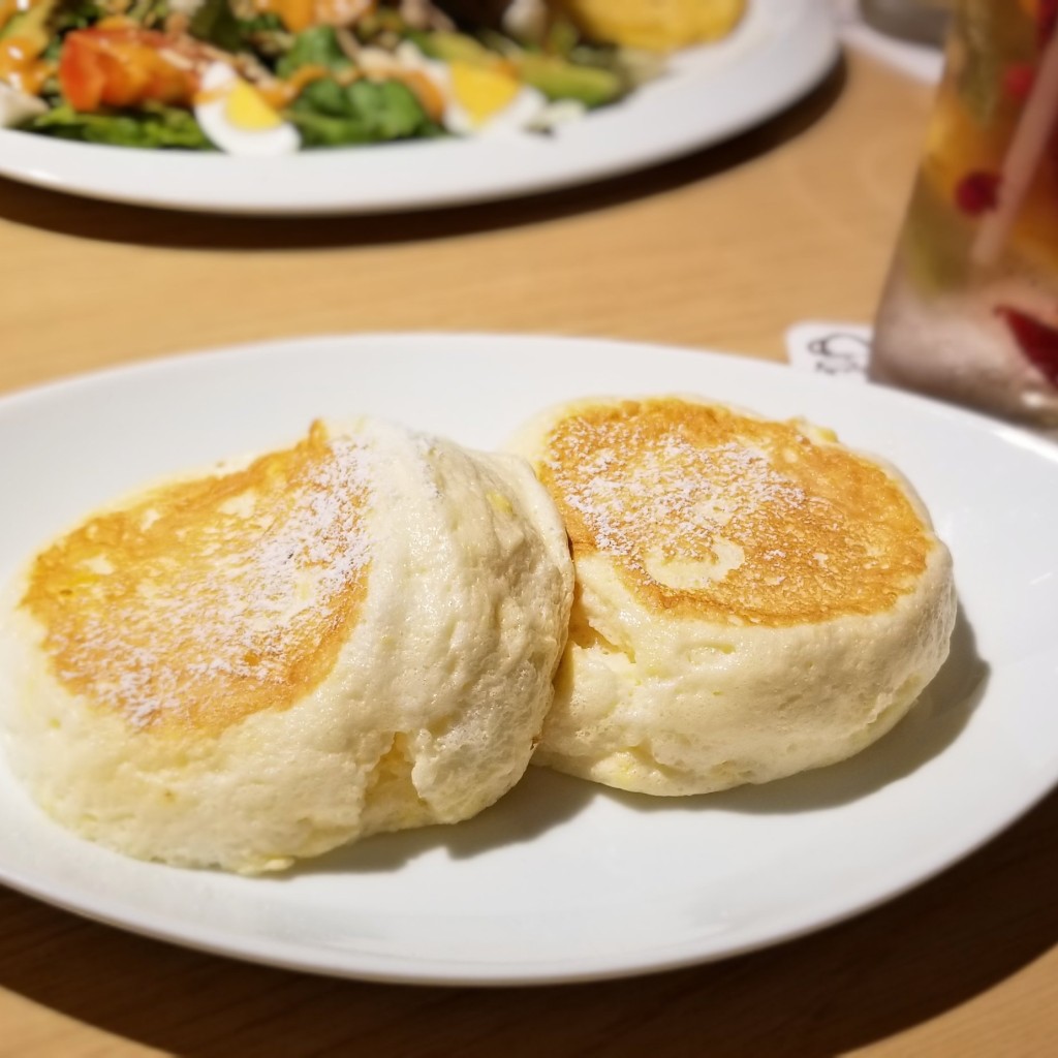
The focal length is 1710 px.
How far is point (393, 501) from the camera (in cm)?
35.7
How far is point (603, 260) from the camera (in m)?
0.566
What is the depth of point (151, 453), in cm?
42.0
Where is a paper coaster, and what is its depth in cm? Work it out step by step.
Pixel: (830, 348)
Edge pixels: (786, 341), (870, 354)
Size in the image = √((870 − 786)² + (354 − 341)²) = 85 px
Physical size ≈ 2.6 cm
Depth = focal length × physical size ÷ size in the image = 1710 × 2.6 ÷ 85 = 52.3 cm
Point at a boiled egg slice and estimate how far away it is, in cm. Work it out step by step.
Pixel: (477, 95)
Edge pixels: (397, 58), (535, 120)
Size in the image = √((535 − 397)² + (120 − 58)²) = 151 px
Physical size ≈ 5.6 cm
Depth = focal length × physical size ÷ size in the image = 1710 × 5.6 ÷ 151 = 63.4 cm
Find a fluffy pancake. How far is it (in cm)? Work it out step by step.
Pixel: (730, 593)
Edge pixels: (511, 444), (908, 708)
Size in the image = √((908 − 511)² + (708 − 444)²) = 477 px
Physical size ≈ 10.2 cm
Depth = focal length × physical size ÷ size in the image = 1710 × 10.2 ÷ 477 = 36.6 cm
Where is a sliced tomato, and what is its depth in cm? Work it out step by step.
Pixel: (122, 70)
Edge pixels: (59, 62), (198, 79)
Size in the image = √((198 − 59)² + (79 − 62)²) = 140 px
Physical size ≈ 5.0 cm
Depth = focal length × physical size ÷ size in the image = 1710 × 5.0 ÷ 140 = 61.1 cm
